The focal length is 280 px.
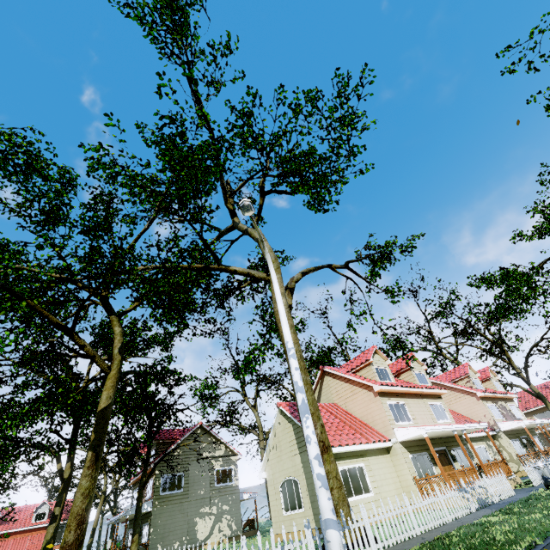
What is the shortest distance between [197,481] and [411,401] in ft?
66.9

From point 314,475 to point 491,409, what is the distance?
29.3 m

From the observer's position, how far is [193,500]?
24266 mm

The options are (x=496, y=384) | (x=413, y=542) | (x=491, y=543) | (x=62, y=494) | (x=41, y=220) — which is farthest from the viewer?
(x=496, y=384)

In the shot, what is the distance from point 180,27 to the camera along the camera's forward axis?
63.3 feet

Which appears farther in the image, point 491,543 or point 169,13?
point 169,13

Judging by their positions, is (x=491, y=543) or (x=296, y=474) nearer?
(x=491, y=543)

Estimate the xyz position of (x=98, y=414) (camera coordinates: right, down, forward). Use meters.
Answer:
(-7.89, 6.24, 12.29)

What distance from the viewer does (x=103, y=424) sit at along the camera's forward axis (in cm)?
1207

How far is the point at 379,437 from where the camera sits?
54.0 ft

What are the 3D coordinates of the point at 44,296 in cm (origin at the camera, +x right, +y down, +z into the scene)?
(-1303, 124, 1552)

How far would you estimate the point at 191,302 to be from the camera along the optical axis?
720 inches

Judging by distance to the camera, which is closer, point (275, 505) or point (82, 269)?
point (82, 269)

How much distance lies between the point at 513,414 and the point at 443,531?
2675 cm

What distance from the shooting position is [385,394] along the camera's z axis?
18.5 meters

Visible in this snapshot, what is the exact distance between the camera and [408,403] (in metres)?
19.3

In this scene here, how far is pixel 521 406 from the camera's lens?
45156mm

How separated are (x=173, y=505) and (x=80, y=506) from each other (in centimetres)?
1710

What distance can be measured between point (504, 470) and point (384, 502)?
935 centimetres

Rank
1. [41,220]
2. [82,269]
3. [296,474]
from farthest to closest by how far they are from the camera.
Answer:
[296,474] → [41,220] → [82,269]

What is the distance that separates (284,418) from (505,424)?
20.8m

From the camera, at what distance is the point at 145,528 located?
22688mm

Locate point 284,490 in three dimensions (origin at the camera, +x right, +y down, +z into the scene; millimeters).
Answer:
(579, 12623, 16125)
